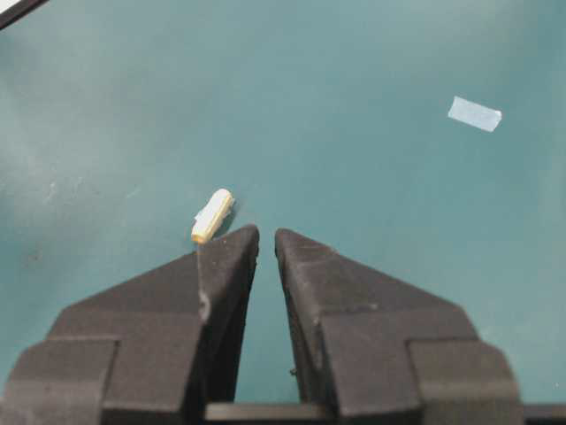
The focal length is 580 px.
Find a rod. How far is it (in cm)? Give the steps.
Pixel: (211, 215)
Edge pixels: (202, 208), (226, 228)
Size in the image = sqrt((226 - 202)**2 + (228 - 208)**2) = 31 px
True size ~ 1.3 cm
Distance = focal length * true size / size in the image = 580 * 1.3 / 31 = 24.3 cm
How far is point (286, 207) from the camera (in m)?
0.249
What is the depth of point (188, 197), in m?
0.242
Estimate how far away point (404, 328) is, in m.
0.083
